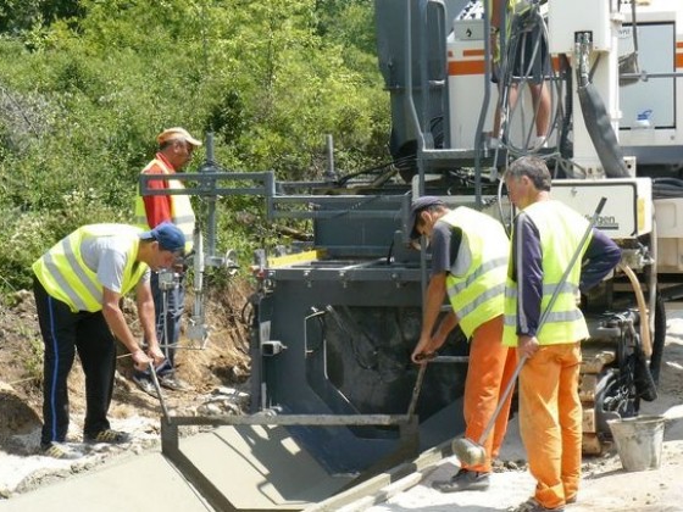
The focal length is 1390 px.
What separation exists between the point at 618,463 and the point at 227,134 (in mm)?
7828

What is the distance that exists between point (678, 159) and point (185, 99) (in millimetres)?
6351

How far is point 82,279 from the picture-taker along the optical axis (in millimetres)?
8903

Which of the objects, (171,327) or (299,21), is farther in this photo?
(299,21)

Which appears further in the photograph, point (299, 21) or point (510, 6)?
point (299, 21)

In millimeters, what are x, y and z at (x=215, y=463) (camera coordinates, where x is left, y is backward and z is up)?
(800, -8795, -1318)

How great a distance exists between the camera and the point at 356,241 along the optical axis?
10.3m

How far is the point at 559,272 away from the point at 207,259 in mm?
2987

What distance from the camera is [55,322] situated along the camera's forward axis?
9037 mm

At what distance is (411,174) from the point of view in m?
10.5

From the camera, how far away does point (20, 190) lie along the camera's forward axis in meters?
11.9

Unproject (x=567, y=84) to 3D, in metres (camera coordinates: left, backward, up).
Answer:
(-1.44, -8.82, 1.09)

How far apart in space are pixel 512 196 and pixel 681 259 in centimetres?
253

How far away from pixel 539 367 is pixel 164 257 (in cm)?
270

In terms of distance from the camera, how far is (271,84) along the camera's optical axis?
15.3m

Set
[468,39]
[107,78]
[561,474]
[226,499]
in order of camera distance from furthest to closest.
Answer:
[107,78], [468,39], [226,499], [561,474]

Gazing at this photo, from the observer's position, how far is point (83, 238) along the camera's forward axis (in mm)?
8887

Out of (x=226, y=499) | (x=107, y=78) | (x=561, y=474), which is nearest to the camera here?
(x=561, y=474)

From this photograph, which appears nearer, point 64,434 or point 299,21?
point 64,434

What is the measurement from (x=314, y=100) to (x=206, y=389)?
5.30 metres

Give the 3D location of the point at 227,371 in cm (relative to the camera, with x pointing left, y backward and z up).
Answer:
(96, -1170, -97)

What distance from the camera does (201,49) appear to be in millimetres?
15683

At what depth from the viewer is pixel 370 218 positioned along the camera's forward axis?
33.2ft
